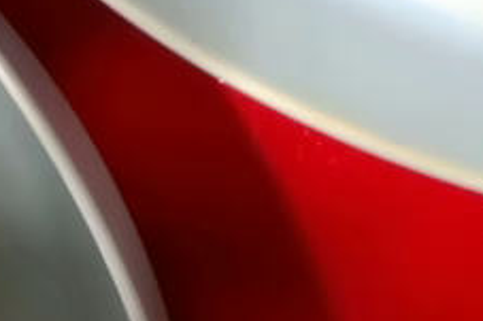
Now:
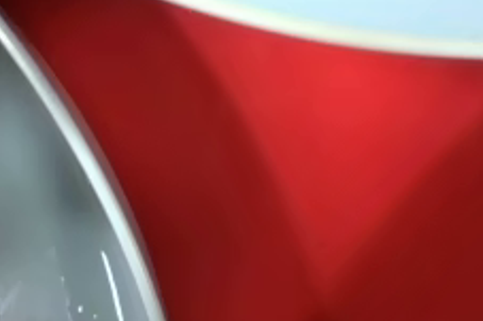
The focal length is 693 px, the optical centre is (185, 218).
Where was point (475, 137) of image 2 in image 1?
out of view
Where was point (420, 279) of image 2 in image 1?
out of view
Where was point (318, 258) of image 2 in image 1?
out of view
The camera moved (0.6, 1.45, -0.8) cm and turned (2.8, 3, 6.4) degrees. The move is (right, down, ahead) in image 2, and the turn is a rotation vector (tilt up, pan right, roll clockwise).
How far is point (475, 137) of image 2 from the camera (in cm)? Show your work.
Match in image 1: out of view, so can't triangulate
Depth: about 8.4 cm
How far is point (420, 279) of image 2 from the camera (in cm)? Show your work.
Match in image 1: out of view, so can't triangulate
Depth: about 9.1 cm
